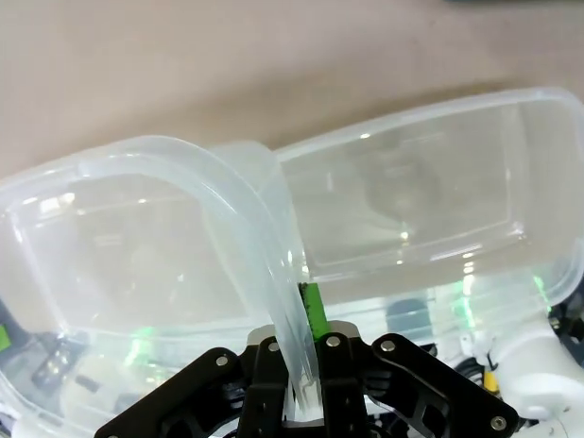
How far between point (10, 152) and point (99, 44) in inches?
9.44

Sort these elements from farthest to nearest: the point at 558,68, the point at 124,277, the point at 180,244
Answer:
the point at 124,277 → the point at 180,244 → the point at 558,68

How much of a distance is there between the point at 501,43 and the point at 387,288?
0.30m

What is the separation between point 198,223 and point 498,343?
0.43m

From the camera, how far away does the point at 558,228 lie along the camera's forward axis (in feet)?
1.05

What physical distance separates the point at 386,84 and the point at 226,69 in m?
0.15

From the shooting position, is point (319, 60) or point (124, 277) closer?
point (319, 60)

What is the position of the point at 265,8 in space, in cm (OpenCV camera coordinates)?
(-2.4, -19.3, 27.3)

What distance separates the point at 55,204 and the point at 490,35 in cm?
55.8

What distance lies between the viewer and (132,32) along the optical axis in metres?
0.29

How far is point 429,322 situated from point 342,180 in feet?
0.74

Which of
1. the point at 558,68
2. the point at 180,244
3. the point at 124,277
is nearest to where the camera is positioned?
the point at 558,68

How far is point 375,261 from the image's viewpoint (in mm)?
377

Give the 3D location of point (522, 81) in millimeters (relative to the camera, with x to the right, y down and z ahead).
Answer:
(224, -136, 262)

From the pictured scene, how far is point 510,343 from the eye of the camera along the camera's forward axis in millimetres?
386

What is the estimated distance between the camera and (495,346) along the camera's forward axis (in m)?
0.40

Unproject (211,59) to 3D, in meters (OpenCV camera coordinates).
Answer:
(-0.078, -0.154, 0.301)

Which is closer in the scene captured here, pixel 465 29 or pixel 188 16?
pixel 465 29

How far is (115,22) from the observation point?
289 mm

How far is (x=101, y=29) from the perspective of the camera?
0.964 feet

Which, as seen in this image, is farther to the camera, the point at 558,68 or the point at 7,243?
the point at 7,243

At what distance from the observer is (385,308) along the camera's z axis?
1.328 ft

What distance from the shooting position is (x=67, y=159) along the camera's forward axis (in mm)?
364
